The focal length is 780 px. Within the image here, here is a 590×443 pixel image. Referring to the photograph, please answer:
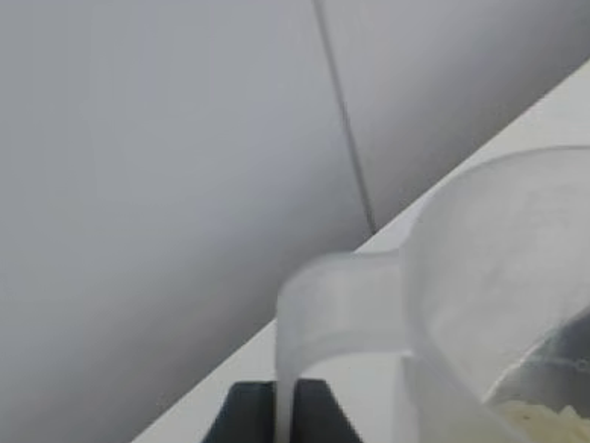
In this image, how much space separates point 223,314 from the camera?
0.54 meters

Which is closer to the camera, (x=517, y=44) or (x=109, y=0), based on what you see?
(x=109, y=0)

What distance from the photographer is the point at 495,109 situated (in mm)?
682

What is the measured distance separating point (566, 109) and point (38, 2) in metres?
0.33

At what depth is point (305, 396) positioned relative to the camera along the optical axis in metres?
0.11

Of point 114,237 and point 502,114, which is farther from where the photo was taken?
point 502,114

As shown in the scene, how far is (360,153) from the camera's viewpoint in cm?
58.9

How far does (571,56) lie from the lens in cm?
73.2

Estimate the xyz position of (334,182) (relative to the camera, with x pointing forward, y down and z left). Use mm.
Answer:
(580, -28, -29)

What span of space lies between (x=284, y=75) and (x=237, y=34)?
0.05m

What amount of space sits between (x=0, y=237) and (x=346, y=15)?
0.898 ft

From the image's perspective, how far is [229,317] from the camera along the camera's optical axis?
0.55 m

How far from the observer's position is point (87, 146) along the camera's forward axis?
44.3 cm

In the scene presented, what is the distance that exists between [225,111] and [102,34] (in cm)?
9.6

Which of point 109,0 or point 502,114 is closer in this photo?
point 109,0

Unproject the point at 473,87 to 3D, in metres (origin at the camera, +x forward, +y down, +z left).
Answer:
(0.656, -0.110, -0.148)

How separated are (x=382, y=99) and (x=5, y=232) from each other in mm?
294

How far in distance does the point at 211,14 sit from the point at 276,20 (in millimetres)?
50

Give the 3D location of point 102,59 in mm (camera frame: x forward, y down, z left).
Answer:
(437, -89, 106)

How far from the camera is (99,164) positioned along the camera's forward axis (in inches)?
17.76

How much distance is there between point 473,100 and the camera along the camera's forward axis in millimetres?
660
